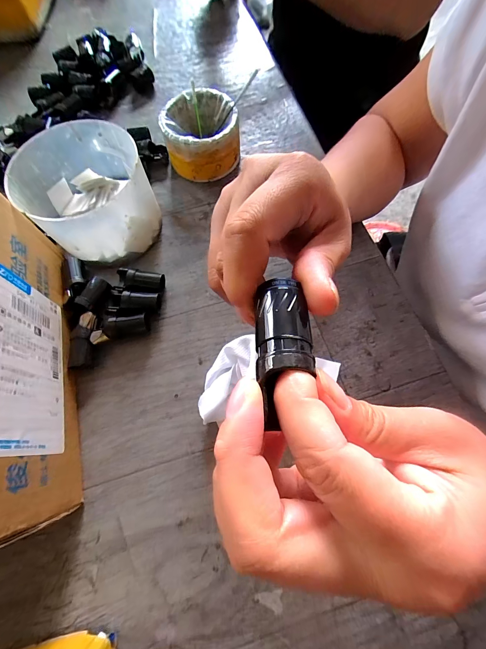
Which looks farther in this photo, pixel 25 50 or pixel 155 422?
pixel 25 50

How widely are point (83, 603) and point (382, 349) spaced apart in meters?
0.310

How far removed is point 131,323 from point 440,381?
28.5cm

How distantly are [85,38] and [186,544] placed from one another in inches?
24.87

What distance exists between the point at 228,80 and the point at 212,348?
0.387 metres

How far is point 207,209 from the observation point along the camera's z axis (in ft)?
1.065

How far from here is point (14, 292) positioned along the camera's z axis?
20.8cm

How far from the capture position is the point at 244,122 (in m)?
0.366

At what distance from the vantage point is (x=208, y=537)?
216 millimetres

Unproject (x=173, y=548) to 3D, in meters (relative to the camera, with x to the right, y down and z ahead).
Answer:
(-0.053, 0.170, 0.215)

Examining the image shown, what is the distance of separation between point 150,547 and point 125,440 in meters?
0.082

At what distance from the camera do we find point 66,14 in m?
0.492

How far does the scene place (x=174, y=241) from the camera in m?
0.313

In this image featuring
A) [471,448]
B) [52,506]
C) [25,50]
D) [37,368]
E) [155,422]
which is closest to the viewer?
[471,448]

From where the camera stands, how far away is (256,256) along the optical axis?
0.383ft

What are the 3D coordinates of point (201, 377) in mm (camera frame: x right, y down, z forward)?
(-38, 49, 259)

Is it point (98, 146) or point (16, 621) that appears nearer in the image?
point (16, 621)

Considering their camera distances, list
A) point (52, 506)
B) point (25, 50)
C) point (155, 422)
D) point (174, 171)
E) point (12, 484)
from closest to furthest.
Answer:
point (12, 484) < point (52, 506) < point (155, 422) < point (174, 171) < point (25, 50)

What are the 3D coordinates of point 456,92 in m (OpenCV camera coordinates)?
(0.156, -0.169, 0.206)

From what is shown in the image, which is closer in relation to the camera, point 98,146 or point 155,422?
point 155,422

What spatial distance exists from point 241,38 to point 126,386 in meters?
0.530

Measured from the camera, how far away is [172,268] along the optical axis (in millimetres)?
299

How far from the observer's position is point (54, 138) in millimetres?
273
